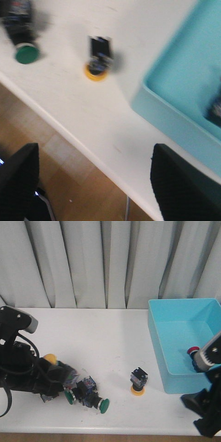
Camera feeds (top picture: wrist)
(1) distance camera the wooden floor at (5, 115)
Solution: 108.9 cm
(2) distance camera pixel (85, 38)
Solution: 39.0 cm
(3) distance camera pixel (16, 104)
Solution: 110.6 cm
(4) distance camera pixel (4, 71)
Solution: 35.2 cm
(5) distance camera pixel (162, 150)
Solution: 10.6 cm
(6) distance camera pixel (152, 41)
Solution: 40.8 cm
